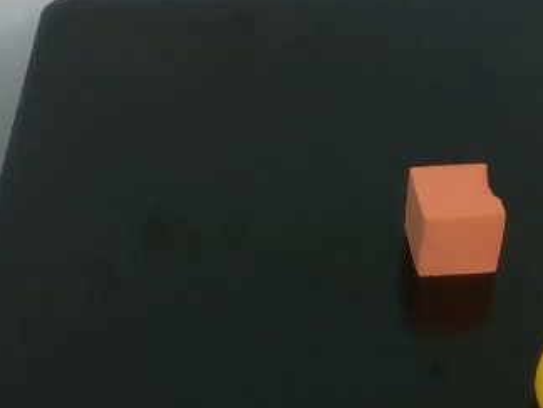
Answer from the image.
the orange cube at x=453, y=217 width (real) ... 0.05 m
